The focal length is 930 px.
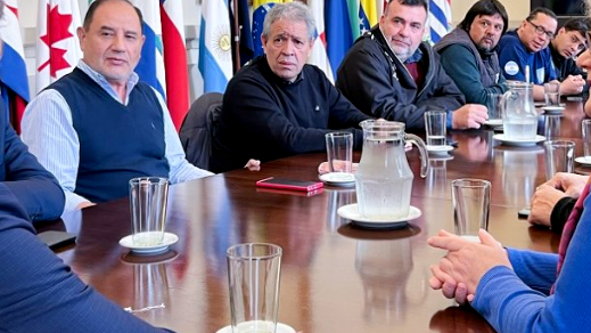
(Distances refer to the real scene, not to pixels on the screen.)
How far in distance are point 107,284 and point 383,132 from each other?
2.10 feet

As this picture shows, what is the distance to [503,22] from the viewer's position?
218 inches

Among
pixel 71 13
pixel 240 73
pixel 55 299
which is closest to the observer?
pixel 55 299

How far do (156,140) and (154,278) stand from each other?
1.50 metres

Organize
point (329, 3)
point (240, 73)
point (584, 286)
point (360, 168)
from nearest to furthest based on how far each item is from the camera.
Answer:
point (584, 286) → point (360, 168) → point (240, 73) → point (329, 3)

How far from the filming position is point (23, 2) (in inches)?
174

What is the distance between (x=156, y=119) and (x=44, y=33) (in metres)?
1.53

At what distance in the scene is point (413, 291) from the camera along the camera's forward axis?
1.43 m

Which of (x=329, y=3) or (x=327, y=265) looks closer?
(x=327, y=265)

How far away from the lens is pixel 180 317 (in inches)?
51.8

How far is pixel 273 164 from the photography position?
2.77 m

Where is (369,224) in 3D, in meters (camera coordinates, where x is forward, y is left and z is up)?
(1.85, -0.15, -0.11)

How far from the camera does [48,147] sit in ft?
8.98

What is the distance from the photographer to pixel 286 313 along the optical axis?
1.32m

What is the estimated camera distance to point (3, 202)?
0.95m

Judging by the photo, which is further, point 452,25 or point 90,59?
point 452,25

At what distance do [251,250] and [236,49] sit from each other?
179 inches

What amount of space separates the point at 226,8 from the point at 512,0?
436cm

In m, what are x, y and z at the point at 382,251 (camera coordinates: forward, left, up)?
(1.67, -0.16, -0.15)

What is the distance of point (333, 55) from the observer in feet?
21.6

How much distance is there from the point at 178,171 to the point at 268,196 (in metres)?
0.98

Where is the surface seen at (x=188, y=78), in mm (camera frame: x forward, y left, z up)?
(5503, 626, 517)

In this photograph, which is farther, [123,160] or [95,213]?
[123,160]
